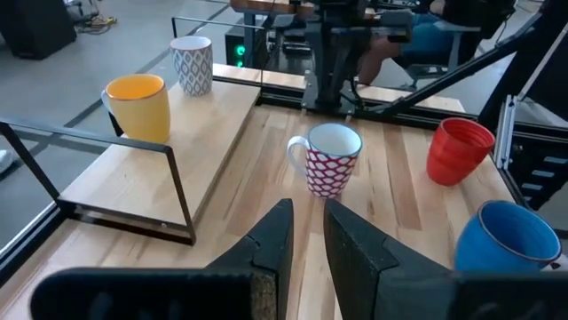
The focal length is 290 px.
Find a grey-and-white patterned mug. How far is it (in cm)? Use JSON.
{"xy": [190, 48], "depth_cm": 55.5}
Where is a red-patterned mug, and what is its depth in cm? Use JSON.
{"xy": [332, 142], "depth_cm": 46.9}
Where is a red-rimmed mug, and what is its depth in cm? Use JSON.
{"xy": [450, 165], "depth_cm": 49.8}
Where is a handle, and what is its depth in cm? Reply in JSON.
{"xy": [298, 140], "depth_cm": 45.5}
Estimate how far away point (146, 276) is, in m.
0.04
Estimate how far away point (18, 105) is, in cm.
210.5
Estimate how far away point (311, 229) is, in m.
0.44
